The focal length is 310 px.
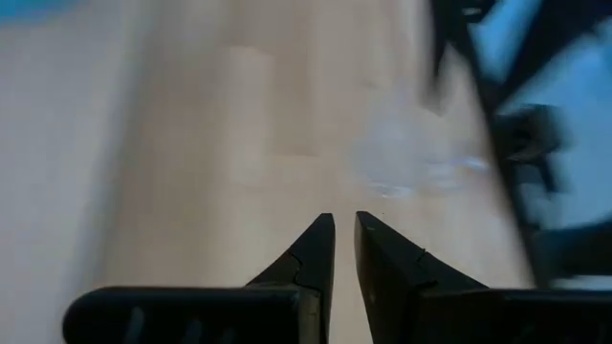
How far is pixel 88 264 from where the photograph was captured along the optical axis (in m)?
0.232

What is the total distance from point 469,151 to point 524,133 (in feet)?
0.186

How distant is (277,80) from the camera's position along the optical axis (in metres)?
0.330

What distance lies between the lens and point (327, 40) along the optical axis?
0.366m

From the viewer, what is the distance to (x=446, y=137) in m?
0.341

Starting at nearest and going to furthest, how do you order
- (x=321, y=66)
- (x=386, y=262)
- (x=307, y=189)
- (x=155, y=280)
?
1. (x=386, y=262)
2. (x=155, y=280)
3. (x=307, y=189)
4. (x=321, y=66)

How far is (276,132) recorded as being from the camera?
305 millimetres

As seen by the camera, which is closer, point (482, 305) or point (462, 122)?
point (482, 305)

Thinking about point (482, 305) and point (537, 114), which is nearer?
point (482, 305)

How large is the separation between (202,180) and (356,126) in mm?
162

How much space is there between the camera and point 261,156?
0.292 m

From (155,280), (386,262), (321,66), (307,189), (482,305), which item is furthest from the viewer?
(321,66)

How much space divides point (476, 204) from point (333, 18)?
10.76 inches

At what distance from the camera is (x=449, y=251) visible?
0.943ft

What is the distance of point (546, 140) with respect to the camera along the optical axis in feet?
0.911

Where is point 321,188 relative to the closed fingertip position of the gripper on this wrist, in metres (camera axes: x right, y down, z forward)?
(0.002, -0.006, 0.180)

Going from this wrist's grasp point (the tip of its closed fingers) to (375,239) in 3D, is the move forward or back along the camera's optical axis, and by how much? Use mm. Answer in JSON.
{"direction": "back", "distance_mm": 25}

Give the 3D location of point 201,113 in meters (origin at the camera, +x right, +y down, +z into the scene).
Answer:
(-0.104, -0.060, 0.299)

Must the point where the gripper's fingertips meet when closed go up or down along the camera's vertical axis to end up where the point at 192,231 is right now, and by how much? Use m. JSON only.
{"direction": "down", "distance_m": 0.028}

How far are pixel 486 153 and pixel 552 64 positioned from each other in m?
0.197

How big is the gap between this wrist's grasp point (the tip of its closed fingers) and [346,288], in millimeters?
168

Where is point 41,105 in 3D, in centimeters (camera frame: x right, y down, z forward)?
(-24.0, -6.2, 27.5)

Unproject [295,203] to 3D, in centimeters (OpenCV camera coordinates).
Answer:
(-1.2, 2.5, 28.0)

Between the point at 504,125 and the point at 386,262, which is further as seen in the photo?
the point at 504,125

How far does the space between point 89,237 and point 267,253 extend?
0.139 meters

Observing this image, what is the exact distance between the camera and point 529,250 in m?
0.298

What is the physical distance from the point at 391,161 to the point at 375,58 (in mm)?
136
